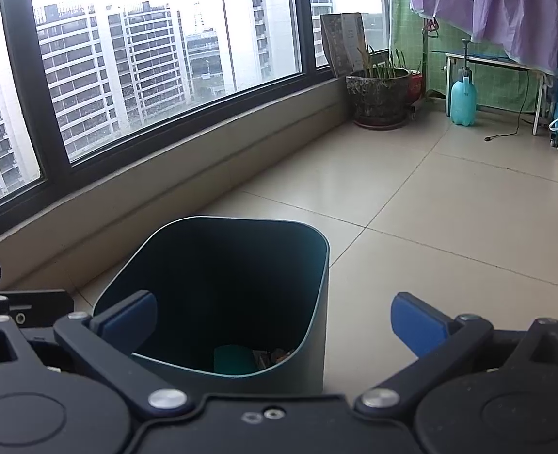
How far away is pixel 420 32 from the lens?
157.2cm

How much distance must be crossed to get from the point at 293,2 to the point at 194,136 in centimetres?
73.7

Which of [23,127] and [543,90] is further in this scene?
[543,90]

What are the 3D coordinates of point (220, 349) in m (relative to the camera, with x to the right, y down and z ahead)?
(-0.084, 0.180, 0.500)

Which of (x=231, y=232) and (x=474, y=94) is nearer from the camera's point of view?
(x=231, y=232)

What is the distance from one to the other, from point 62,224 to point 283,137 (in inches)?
32.53

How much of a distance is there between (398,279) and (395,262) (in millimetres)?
57

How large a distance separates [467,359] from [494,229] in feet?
3.004

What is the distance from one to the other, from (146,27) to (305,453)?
102.2 centimetres

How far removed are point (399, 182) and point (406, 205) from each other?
5.72 inches

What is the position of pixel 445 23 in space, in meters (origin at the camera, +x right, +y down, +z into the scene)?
(0.846, -1.014, 1.461)

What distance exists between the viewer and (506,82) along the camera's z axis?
1471 millimetres

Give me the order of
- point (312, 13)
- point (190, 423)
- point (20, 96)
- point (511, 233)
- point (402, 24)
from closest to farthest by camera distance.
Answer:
point (190, 423) → point (20, 96) → point (511, 233) → point (312, 13) → point (402, 24)

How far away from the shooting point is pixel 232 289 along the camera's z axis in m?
0.472

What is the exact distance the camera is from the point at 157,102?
0.930m

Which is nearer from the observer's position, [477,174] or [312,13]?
[477,174]

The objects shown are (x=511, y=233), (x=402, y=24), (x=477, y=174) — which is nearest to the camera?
(x=511, y=233)

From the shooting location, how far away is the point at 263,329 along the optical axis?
1.636 ft

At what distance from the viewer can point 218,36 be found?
1033 mm

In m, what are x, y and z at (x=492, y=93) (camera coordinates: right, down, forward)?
(1.118, -0.680, 1.542)

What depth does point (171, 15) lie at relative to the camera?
34.00 inches

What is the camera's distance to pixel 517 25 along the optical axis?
3.454 ft

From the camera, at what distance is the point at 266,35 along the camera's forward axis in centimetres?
120.0
